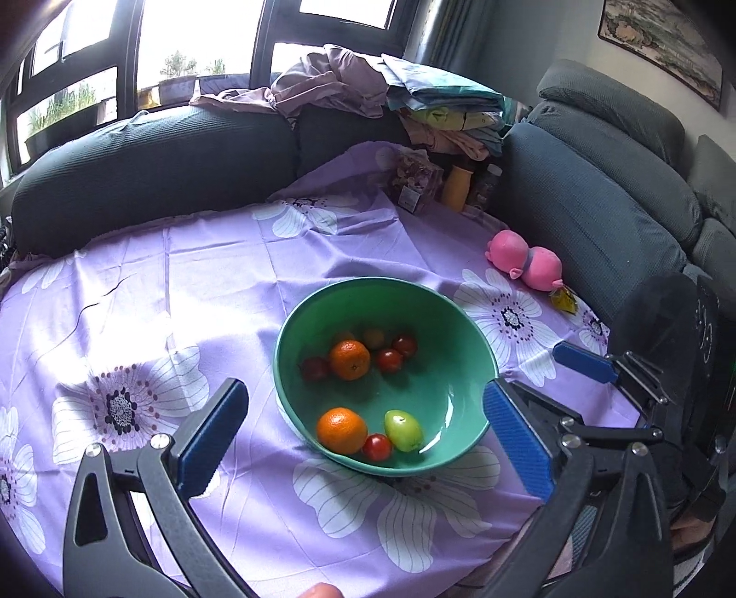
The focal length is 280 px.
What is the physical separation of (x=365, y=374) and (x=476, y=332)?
0.419 ft

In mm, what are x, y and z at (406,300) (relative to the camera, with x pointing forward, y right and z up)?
(313, 42, 0)

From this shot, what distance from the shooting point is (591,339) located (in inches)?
18.48

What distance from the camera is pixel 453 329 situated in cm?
29.7

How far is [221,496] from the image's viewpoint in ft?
0.584

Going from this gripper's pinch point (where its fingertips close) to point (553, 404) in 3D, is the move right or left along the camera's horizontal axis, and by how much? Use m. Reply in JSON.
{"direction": "right", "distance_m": 0.098}

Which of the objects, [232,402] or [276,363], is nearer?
[232,402]

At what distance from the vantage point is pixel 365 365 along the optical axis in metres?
0.283

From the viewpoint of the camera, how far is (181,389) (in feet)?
0.723

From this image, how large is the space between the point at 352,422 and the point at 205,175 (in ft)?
1.698

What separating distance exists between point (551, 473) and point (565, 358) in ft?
0.526

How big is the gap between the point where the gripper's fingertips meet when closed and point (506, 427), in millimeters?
68

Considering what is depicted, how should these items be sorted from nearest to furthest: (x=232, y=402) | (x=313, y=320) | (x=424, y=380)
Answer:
(x=232, y=402) → (x=313, y=320) → (x=424, y=380)

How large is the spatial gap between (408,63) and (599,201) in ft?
2.045

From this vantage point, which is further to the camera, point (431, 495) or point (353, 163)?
point (353, 163)

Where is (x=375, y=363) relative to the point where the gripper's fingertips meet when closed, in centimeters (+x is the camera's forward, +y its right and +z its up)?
(18.3, 0.7, -3.6)

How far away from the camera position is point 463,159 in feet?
2.095

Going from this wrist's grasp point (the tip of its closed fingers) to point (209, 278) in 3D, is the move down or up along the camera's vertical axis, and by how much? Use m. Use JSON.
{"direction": "up", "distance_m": 0.067}

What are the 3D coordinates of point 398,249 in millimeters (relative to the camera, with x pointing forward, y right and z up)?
(474, 51, 87)

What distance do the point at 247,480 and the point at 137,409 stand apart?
0.137 metres

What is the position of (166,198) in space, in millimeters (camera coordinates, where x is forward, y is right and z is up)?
(422, -398, 200)

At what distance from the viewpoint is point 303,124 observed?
51.5 centimetres

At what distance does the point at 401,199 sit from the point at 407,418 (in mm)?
491

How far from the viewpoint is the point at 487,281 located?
0.499 m

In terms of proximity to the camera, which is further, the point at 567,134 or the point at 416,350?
the point at 567,134

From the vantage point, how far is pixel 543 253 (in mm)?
496

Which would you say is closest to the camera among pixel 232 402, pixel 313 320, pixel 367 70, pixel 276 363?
pixel 232 402
